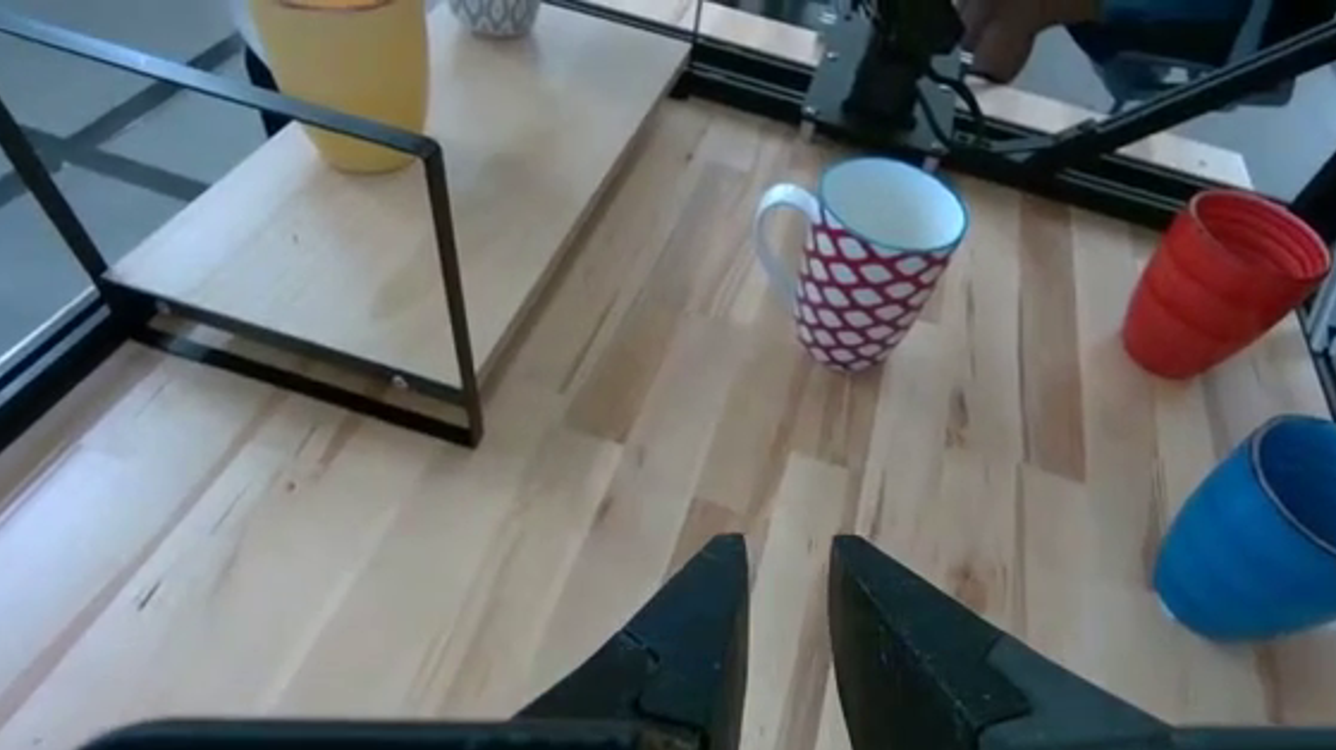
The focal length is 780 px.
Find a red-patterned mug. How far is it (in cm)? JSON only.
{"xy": [883, 213], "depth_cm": 45.2}
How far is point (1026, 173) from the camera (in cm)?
64.4
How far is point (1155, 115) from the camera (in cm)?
58.4
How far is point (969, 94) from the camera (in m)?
0.67
